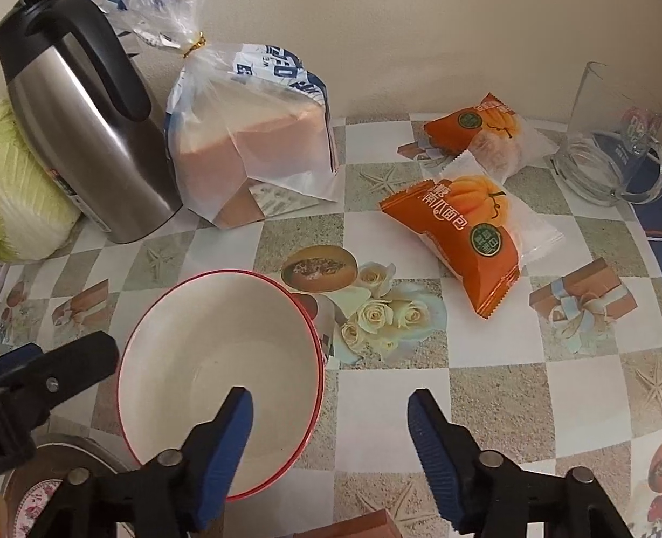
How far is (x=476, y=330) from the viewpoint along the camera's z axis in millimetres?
190

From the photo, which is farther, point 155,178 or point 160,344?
point 155,178

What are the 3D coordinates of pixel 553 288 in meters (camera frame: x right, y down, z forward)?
(0.156, 0.009, 0.194)

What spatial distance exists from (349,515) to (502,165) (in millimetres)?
269

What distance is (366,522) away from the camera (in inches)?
5.51

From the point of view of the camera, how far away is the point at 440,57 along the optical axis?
26.9 cm

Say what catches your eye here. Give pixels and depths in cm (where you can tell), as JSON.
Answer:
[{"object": "pink-flowered plate", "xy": [39, 509]}, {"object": "glass mug", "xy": [613, 153]}, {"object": "red-rimmed white bowl", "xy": [219, 374], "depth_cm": 20.1}]

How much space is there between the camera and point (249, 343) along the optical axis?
0.208 m

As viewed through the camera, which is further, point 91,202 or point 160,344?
point 91,202

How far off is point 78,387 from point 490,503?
0.132 metres

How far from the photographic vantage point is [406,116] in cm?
32.1

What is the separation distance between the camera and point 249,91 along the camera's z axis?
0.608 ft

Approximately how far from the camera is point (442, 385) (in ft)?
0.578

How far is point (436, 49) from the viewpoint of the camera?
0.861 ft

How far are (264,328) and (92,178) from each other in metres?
0.206

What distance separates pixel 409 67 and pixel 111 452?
42.8cm

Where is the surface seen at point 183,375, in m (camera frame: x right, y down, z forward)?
(-0.097, 0.068, 0.193)

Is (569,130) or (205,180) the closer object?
(205,180)
